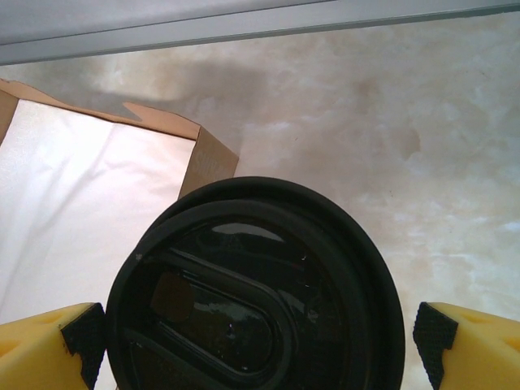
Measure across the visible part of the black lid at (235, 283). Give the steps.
Real size ≈ 7.8 cm
Opposite edges: (114, 283), (392, 283)
Size in pixels = 392 - 114 = 278 px
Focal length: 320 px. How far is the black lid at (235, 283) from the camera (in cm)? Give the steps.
Distance from the camera = focal length · real size / size in pixels = 320 · 7.8 / 278 = 9.0 cm
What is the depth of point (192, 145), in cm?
21.2
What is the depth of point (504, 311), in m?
0.167
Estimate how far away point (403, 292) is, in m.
0.181
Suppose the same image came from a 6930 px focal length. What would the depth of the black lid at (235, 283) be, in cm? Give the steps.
Distance from the camera = focal length · real size / size in pixels = 6930 · 7.8 / 278 = 194.4 cm
